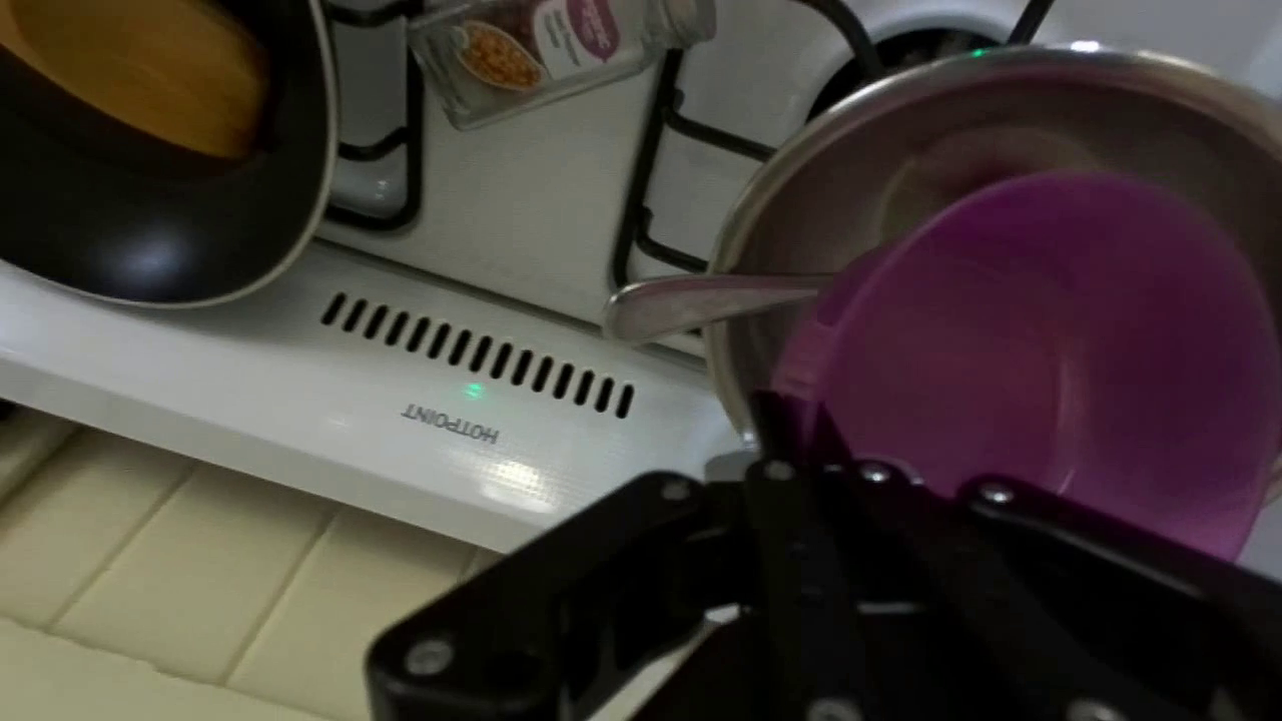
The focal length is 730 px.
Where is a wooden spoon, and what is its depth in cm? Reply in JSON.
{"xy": [157, 58], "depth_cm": 28.7}
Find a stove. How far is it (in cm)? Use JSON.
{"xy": [407, 384], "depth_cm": 35.4}
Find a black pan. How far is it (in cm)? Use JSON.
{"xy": [148, 223], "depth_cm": 33.4}
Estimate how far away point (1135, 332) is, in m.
0.181
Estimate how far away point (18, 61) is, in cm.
29.1
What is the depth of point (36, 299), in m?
0.342
